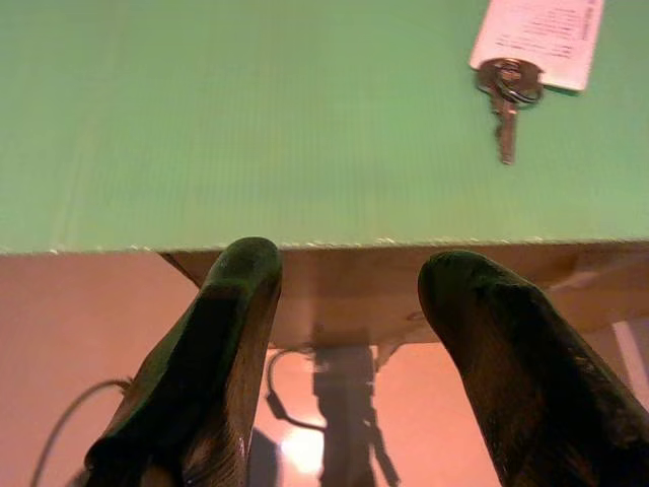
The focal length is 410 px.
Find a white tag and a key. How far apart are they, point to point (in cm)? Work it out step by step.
White tag: pixel (551, 35), depth ≈ 18.5 cm
Key: pixel (510, 80), depth ≈ 17.7 cm
Difference in the image plane ≈ 3.2 cm
Depth difference = 18.5 − 17.7 = 0.8 cm
Distance = √(difference in the image plane² + depth difference²) = √(3.2² + 0.8²) = 3.3 cm
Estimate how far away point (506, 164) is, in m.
0.169
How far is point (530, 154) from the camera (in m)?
0.170
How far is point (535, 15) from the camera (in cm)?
19.0
